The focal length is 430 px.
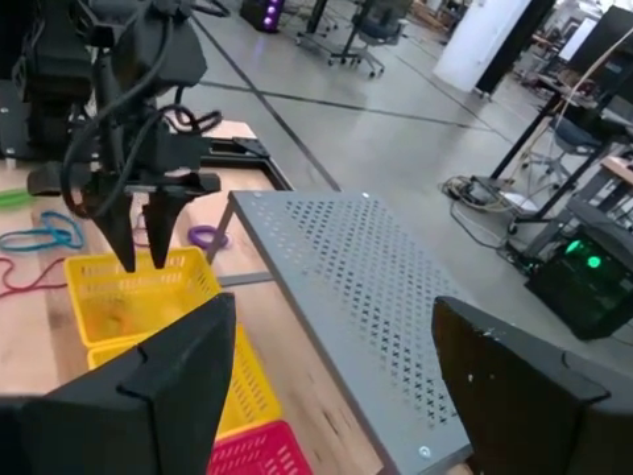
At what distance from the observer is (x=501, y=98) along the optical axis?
6310mm

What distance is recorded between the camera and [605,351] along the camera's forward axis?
2.647 m

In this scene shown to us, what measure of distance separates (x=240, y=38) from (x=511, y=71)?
4035mm

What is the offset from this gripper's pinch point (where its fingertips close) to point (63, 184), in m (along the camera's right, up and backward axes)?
(-0.208, 0.062, -0.224)

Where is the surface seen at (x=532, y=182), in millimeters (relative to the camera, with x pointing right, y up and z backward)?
(1909, 485, -3891)

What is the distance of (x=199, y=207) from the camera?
674mm

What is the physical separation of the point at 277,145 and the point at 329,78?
1919 millimetres

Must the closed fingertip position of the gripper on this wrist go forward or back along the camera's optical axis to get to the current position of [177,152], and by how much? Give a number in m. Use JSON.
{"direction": "forward", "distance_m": 0.267}

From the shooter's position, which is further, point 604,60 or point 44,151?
point 604,60

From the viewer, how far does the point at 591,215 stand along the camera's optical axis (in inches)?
108.13

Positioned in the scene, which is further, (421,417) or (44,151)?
(44,151)

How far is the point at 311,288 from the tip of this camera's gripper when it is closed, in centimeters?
29.7

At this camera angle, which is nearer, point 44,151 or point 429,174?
point 44,151

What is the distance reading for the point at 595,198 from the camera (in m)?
2.984

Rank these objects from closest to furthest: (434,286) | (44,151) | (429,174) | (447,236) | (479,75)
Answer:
(434,286) → (44,151) → (447,236) → (429,174) → (479,75)

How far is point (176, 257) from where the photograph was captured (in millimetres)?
508

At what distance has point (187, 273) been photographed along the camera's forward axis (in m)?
0.520

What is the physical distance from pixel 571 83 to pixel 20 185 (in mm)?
3521

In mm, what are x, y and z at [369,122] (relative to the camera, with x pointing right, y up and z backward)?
(489, 1067, -4002)

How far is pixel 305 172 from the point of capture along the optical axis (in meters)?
2.797

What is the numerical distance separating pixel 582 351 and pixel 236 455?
2728 millimetres

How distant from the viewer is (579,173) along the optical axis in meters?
3.199

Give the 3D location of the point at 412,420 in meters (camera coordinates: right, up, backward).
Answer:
(0.074, -0.142, -0.336)

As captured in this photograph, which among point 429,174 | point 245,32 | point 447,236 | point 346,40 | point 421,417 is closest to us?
point 421,417

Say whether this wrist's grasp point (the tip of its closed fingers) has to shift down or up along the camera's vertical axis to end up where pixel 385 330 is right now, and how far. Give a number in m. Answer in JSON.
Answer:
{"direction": "down", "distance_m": 0.068}

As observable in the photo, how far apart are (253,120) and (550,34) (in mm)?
4488

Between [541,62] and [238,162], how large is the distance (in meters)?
6.438
